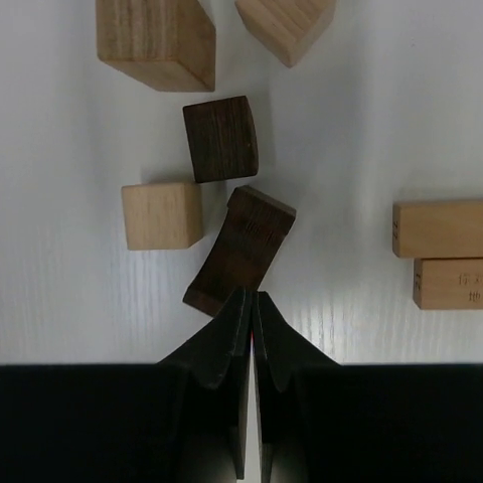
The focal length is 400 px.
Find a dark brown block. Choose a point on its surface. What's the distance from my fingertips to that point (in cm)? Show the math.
Where the fingertips would meet: at (247, 303), depth: about 14.9 cm
Dark brown block: at (221, 136), depth: about 17.9 cm
Ahead = object depth - fingertip depth = 17.9 - 14.9 = 3.0 cm
Right of the fingertips: about -1.2 cm
Down from the fingertips: about -7.1 cm
Distance = sqrt(ahead^2 + right^2 + down^2) = sqrt(3.0^2 + (-1.2)^2 + (-7.1)^2) = 7.8 cm
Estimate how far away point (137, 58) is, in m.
0.14
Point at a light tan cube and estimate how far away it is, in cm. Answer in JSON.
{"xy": [286, 25], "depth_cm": 15.6}
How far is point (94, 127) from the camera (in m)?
0.20
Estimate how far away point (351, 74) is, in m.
0.18
